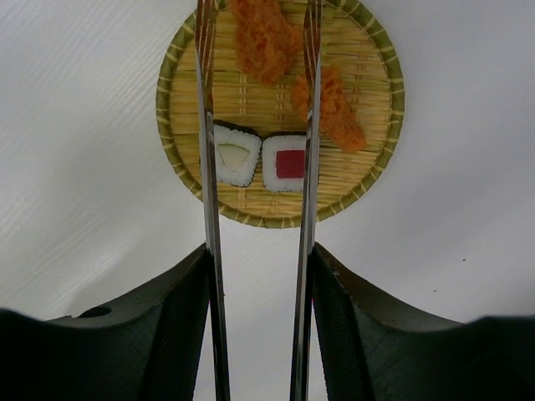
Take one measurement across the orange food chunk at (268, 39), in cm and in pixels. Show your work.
True size ≈ 4.3 cm
Edge pixels: (236, 44), (301, 35)
Apparent size = √((301 − 236)² + (44 − 35)²) = 66 px
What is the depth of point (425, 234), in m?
0.303
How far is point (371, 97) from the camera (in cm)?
23.7
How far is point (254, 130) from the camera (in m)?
0.249
